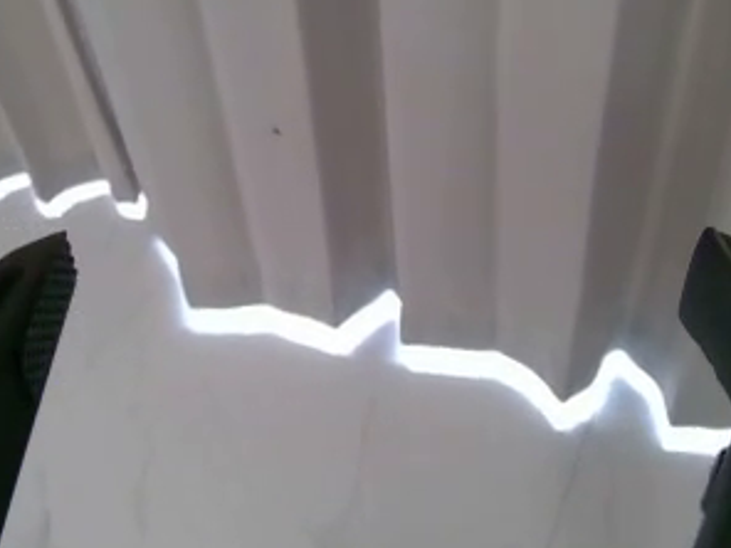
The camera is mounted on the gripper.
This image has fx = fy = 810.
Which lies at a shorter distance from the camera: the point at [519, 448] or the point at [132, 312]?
the point at [519, 448]
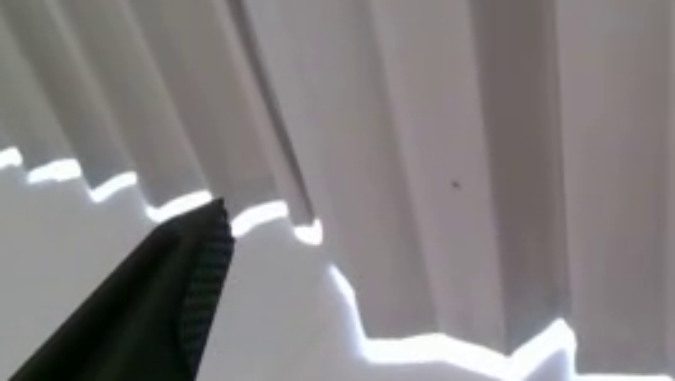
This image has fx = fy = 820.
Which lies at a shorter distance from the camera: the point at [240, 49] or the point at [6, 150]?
the point at [240, 49]
